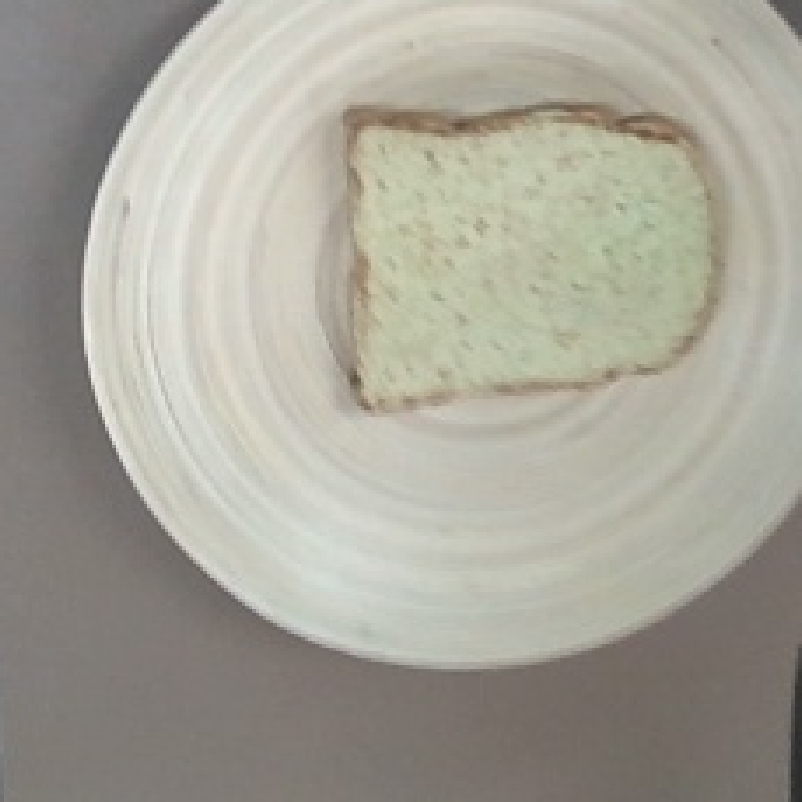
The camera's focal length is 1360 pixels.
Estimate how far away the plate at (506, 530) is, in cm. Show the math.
Actual size ≈ 30.9 cm
Edge pixels: (199, 563), (761, 1)
Apparent size = sqrt((761 - 199)^2 + (563 - 1)^2) = 795 px
Distance from the camera = focal length * actual size / apparent size = 1360 * 30.9 / 795 = 52.9 cm
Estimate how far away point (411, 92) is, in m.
0.521
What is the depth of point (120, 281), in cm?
50.2
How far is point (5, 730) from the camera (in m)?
0.563
